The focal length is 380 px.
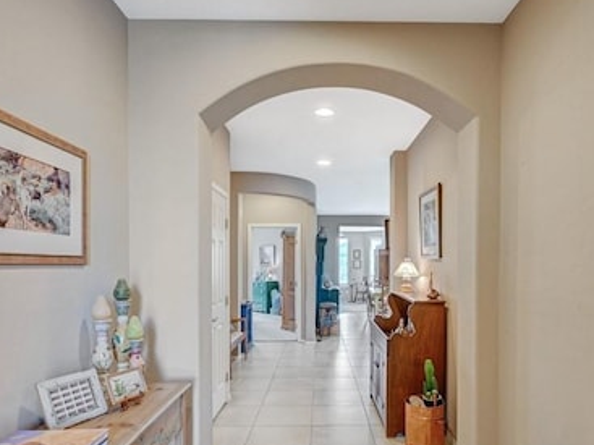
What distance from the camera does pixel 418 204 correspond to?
4.28 metres

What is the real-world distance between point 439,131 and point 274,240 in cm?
800

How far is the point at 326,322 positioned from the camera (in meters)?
7.89

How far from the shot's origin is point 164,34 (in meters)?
2.45

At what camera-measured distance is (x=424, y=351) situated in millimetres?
3082

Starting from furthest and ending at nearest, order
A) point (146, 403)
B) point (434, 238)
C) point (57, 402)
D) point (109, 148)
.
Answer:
point (434, 238)
point (109, 148)
point (146, 403)
point (57, 402)

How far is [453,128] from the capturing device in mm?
2581

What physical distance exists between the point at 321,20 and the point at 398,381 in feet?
8.81

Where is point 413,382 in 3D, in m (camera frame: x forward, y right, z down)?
(3.04, 1.00, 1.38)

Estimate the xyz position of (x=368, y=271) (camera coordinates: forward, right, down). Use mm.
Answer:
(15175, 2952, 2066)

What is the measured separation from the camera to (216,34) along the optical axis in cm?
242

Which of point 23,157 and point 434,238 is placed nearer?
point 23,157

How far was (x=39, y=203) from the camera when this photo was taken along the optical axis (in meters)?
1.66

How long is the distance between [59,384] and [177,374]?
739 mm

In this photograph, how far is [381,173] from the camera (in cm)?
645

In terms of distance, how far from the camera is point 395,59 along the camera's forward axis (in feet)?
7.67

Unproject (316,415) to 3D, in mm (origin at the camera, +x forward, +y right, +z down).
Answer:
(3550, 203, 1913)

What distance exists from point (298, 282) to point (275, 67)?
5.16 meters

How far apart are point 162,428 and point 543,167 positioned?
2.21 meters

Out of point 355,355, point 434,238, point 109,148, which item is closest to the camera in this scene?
point 109,148

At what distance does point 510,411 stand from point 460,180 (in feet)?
4.68

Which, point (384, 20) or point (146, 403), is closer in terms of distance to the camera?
point (146, 403)

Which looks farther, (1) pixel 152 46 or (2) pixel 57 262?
(1) pixel 152 46
